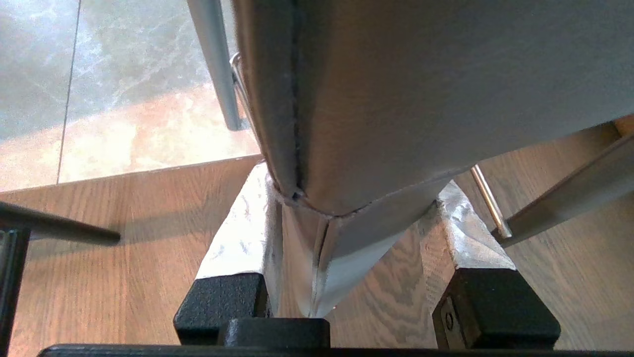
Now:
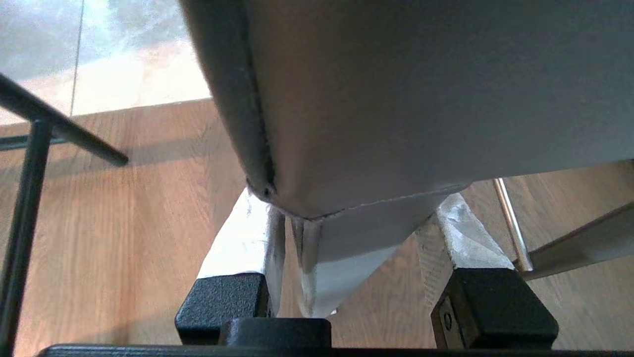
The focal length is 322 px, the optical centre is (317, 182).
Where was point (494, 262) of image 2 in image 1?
on the gripper
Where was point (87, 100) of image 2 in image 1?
[76, 165]
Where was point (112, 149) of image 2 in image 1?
[101, 228]
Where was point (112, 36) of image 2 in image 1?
[105, 88]
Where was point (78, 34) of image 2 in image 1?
[68, 86]
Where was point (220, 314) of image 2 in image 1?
on the gripper
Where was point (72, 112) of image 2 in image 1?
[59, 178]
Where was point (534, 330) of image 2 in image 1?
on the gripper
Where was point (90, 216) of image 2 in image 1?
[76, 307]
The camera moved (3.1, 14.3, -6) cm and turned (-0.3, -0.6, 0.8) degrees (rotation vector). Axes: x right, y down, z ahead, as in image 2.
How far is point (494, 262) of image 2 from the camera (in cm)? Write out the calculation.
Same point in image 1: it moves with the camera, so can't triangulate
Depth by eye ≈ 8.0 cm
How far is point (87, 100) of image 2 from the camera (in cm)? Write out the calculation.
Same point in image 1: (76, 165)
Lens distortion: small
Corrected for the turn = (76, 165) rotated by (0.3, 0.6, -0.8) degrees = (81, 167)
Parallax in y = 167 - 100 = 67 px
Pixels from centre = 167 - 182 = -15 px
Depth = (focal length × move down - pixels from centre × move ahead) / parallax = (322 × 14.3 - (-15) × (-6)) / 67 = (4604.6 - 90) / 67 = 4514.6 / 67 = 67.4 cm
